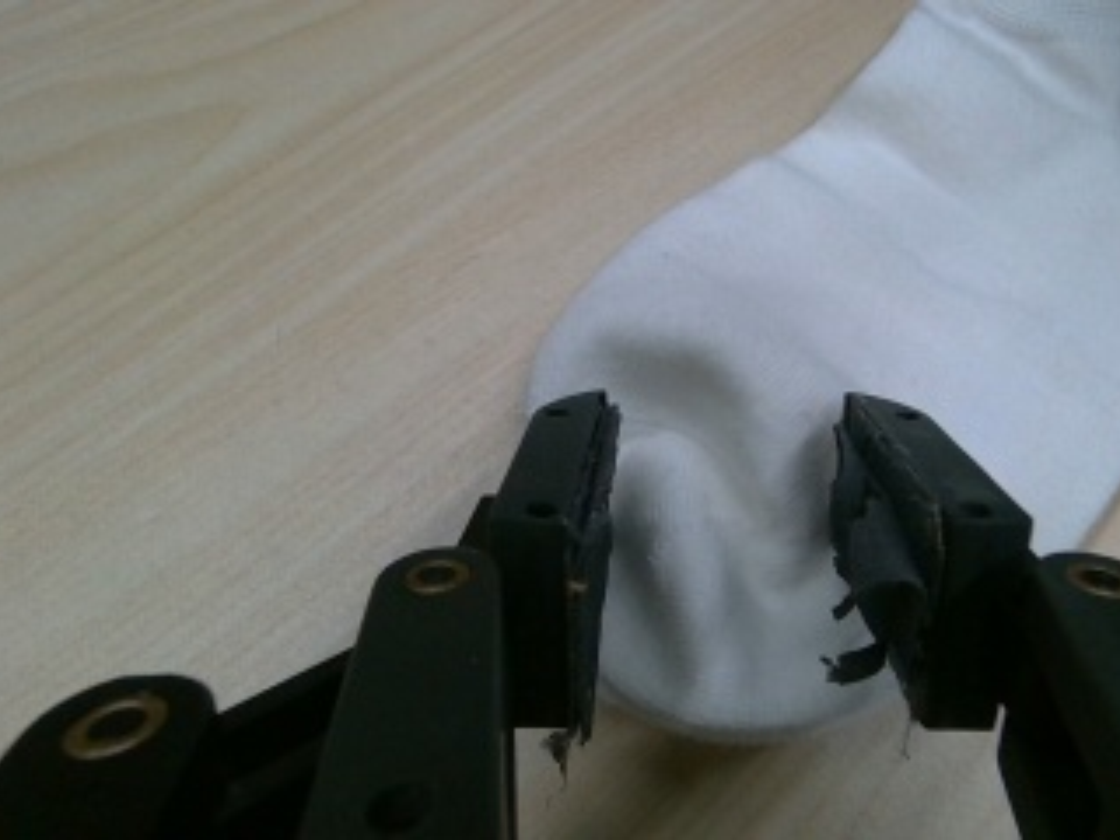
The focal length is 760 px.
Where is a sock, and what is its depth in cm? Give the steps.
Pixel: (988, 257)
Endpoints: (772, 154), (1083, 533)
Size in pixels = sqrt((1083 - 772)^2 + (533 - 154)^2) = 490 px
True size: about 8.2 cm
Depth = focal length * true size / size in pixels = 760 * 8.2 / 490 = 12.7 cm
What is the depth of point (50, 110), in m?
0.145
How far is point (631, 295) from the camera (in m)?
0.111
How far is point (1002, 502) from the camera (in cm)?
7.2
